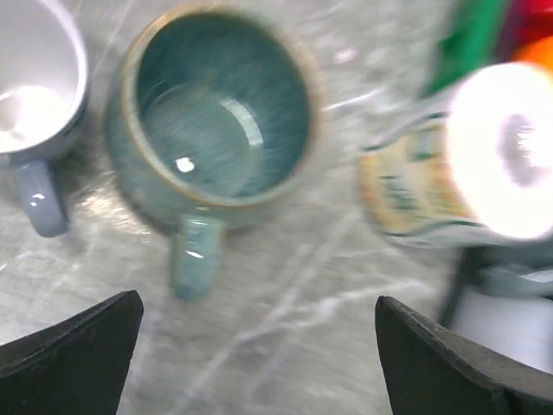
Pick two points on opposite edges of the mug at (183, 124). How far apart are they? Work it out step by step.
True size ≈ 8.6 cm
Opposite edges: (121, 72), (278, 202)
Size in pixels = √((278 - 121)² + (202 - 72)²) = 204 px
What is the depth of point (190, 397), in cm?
26.0
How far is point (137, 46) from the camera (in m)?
0.173
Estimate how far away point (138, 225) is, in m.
0.252
